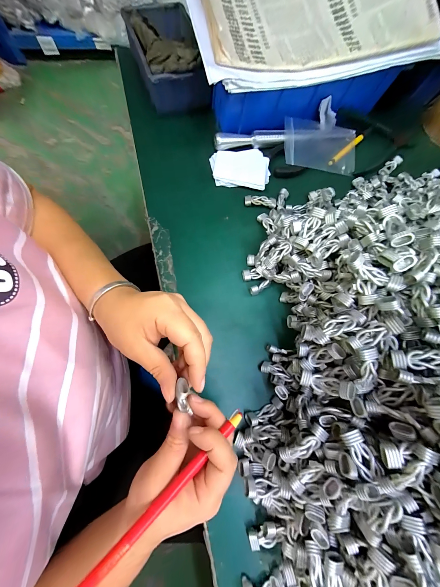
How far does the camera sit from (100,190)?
3.718ft

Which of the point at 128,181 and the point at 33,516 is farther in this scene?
the point at 128,181

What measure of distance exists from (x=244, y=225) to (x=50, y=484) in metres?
0.329

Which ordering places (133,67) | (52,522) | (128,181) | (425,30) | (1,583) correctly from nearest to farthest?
(1,583) < (52,522) < (425,30) < (133,67) < (128,181)

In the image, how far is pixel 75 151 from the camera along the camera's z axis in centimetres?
123.1

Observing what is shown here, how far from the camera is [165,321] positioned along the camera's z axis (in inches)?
6.60

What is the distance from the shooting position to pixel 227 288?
0.931ft

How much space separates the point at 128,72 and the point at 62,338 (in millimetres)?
469

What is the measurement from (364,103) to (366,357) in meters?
0.414

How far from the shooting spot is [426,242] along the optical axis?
0.186 meters

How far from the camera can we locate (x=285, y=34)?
273 mm

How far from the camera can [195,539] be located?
13.62 inches

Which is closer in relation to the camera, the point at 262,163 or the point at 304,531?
the point at 304,531

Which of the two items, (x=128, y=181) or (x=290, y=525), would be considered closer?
(x=290, y=525)

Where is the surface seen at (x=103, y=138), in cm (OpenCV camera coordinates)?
(-67.8, -90.7, 126.3)

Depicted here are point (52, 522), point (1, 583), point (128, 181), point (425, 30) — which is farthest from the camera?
point (128, 181)

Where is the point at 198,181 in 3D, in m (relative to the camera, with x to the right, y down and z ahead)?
(-0.033, -0.169, 0.327)

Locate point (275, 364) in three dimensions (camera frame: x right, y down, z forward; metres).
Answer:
(0.066, 0.084, 0.255)

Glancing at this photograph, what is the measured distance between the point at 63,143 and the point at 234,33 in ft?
4.732

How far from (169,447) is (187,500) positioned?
37 mm

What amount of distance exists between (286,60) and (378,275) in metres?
0.281

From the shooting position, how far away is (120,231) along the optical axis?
1.091 m

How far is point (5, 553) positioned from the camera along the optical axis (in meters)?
0.139
